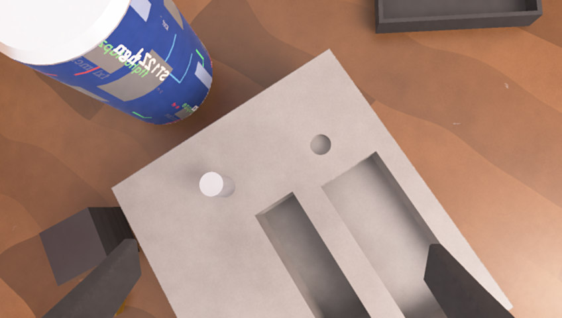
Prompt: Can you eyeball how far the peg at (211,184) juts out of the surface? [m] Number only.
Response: 0.02

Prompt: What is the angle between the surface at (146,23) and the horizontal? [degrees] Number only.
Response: 90

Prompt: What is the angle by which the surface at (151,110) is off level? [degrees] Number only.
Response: 90

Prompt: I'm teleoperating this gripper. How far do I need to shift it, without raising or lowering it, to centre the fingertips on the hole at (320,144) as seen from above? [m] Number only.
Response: 0.05

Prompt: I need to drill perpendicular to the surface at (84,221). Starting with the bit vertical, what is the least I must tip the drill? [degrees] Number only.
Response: 0

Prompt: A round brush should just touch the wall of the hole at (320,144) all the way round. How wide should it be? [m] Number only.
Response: 0.01

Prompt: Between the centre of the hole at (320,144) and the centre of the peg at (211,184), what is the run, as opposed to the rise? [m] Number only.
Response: 0.05

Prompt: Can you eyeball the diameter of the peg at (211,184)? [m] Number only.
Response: 0.01

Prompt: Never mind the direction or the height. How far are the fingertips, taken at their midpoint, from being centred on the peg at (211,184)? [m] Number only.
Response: 0.05

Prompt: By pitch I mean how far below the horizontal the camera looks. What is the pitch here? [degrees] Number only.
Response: 80

